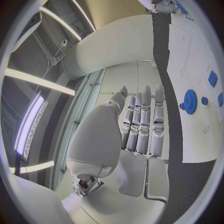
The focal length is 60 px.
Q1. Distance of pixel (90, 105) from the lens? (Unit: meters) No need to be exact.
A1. About 1.81 meters from the camera.

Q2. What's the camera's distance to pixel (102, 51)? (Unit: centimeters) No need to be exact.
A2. The camera is 116 centimeters from pixel (102, 51).

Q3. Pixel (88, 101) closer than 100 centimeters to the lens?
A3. no

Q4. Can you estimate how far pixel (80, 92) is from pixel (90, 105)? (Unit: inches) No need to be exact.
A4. Around 19 inches, point to point.

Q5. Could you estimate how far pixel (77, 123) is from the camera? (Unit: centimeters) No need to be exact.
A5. It's roughly 152 centimeters from the lens.

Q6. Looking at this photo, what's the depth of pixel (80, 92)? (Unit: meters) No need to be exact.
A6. I'd estimate 1.83 meters.

